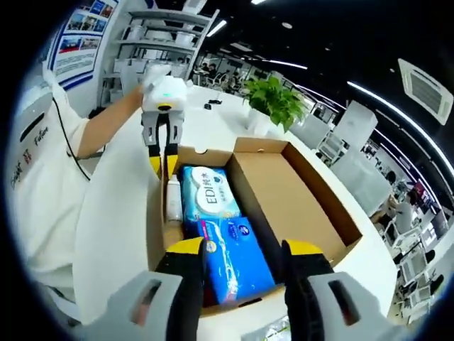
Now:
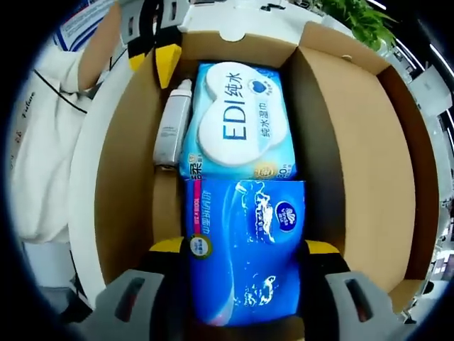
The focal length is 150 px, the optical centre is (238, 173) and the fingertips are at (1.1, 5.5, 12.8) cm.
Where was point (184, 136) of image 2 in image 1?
[183, 204]
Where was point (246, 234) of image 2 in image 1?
[229, 239]
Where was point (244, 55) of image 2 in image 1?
[206, 161]
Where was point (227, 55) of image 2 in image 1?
[198, 162]
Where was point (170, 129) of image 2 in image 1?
[175, 202]
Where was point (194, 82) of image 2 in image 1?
[180, 176]
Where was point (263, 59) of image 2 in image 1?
[216, 162]
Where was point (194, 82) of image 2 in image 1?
[181, 176]
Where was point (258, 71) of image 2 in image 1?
[214, 170]
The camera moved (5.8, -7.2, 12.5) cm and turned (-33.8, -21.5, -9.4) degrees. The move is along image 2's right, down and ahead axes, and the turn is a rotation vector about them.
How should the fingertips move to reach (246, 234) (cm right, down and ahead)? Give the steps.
Same point in image 1: (229, 239)
Lens distortion: small
Without the rotation = (229, 239) rotated by (33.8, 21.5, 9.4) degrees = (284, 149)
Parallax in y = 149 - 234 = -85 px
Pixels from centre = 149 - 173 = -24 px
Depth = (focal length * move down - pixels from centre * move ahead) / parallax = (150 * (-7.2) - (-24) * 12.5) / (-85) = (-1080 - (-300)) / (-85) = -780 / (-85) = 9.2 cm
Right of the camera ≈ 0.5 cm
Down from the camera ≈ 4.0 cm
From the fingertips = (right, down, depth) - fingertips = (0.5, 4.0, 9.2) - (1.1, 5.5, 12.8) = (-0.6, -1.5, -3.6) cm
Between the fingers? maybe
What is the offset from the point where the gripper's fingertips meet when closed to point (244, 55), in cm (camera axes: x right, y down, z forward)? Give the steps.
Same point in image 1: (206, 161)
Lens distortion: too large to triangulate
Depth ≈ 13.6 cm
Right of the camera ≈ 0.7 cm
Down from the camera ≈ -13.9 cm
From the fingertips = (right, down, depth) - fingertips = (0.7, -13.9, 13.6) - (1.1, 5.5, 12.8) = (-0.4, -19.4, 0.8) cm
Between the fingers? no
